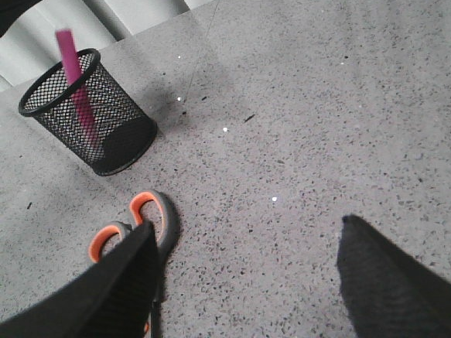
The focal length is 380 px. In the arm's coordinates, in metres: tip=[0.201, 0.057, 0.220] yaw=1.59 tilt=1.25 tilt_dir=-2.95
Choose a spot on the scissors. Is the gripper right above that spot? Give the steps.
Scissors: pixel (158, 217)
Going straight down, the gripper lands: below the picture
Error right in the picture ≈ -0.135 m
Error up in the picture ≈ 0.128 m
Picture right, in the arm's axes = (cos(yaw), sin(yaw)) = (cos(1.59), sin(1.59)) = (-0.019, 1.000)
Picture up, in the arm's axes = (-sin(yaw), cos(yaw)) = (-1.000, -0.019)
Move = error right × picture right + error up × picture up = -0.135 × (-0.019, 1.000) + 0.128 × (-1.000, -0.019) = (-0.125, -0.137) m
New position = tip + move = (0.201, 0.057) + (-0.125, -0.137) = (0.076, -0.080) m
Length of the move = √((-0.125)² + (-0.137)²) = 0.185 m
Lined up (within 0.02 m)? 0.185 ≥ 0.02, so no
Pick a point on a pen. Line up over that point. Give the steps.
Pen: pixel (72, 71)
Going straight down, the gripper lands: below the picture
Error right in the picture ≈ -0.175 m
Error up in the picture ≈ 0.240 m
Picture right, in the arm's axes = (cos(yaw), sin(yaw)) = (cos(1.59), sin(1.59)) = (-0.019, 1.000)
Picture up, in the arm's axes = (-sin(yaw), cos(yaw)) = (-1.000, -0.019)
Move = error right × picture right + error up × picture up = -0.175 × (-0.019, 1.000) + 0.240 × (-1.000, -0.019) = (-0.237, -0.180) m
New position = tip + move = (0.201, 0.057) + (-0.237, -0.180) = (-0.036, -0.123) m
Length of the move = √((-0.237)² + (-0.180)²) = 0.298 m
Lined up to begin with (within 0.02 m)? 0.298 ≥ 0.02, so no
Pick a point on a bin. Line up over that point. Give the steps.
Bin: pixel (117, 132)
Going straight down, the gripper lands: below the picture
Error right in the picture ≈ -0.176 m
Error up in the picture ≈ 0.223 m
Picture right, in the arm's axes = (cos(yaw), sin(yaw)) = (cos(1.59), sin(1.59)) = (-0.019, 1.000)
Picture up, in the arm's axes = (-sin(yaw), cos(yaw)) = (-1.000, -0.019)
Move = error right × picture right + error up × picture up = -0.176 × (-0.019, 1.000) + 0.223 × (-1.000, -0.019) = (-0.220, -0.180) m
New position = tip + move = (0.201, 0.057) + (-0.220, -0.180) = (-0.019, -0.123) m
Length of the move = √((-0.220)² + (-0.180)²) = 0.284 m
Lined up to begin with (within 0.02 m)? 0.284 ≥ 0.02, so no
